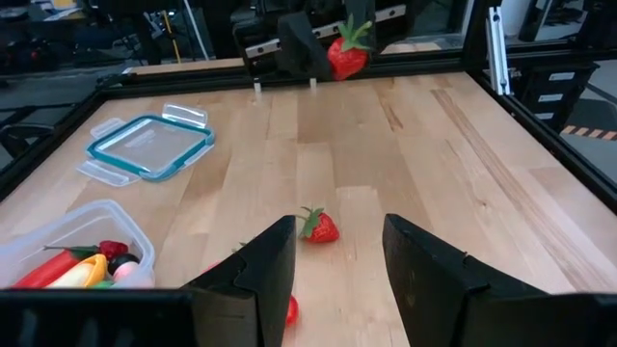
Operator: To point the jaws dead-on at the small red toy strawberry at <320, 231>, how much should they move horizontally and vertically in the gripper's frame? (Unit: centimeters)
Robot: Left: 0.2cm, then down: 9.8cm
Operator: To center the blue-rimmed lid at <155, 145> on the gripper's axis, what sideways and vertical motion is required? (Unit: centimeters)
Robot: Left: 24.4cm, then down: 5.9cm
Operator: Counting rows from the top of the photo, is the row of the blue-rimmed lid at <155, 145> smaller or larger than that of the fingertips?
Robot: Smaller
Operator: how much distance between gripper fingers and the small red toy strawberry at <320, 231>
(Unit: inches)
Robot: 7.8in
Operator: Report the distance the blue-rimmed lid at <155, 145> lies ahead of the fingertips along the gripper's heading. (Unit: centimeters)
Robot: 35.6cm
